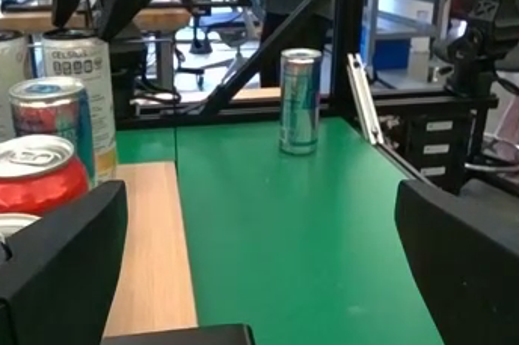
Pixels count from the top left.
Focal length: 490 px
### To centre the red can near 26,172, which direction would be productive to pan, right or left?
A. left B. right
A

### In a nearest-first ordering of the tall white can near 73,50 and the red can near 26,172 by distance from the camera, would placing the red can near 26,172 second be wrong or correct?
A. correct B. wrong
B

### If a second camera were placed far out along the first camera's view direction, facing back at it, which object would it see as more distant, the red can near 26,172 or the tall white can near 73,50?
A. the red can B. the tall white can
A

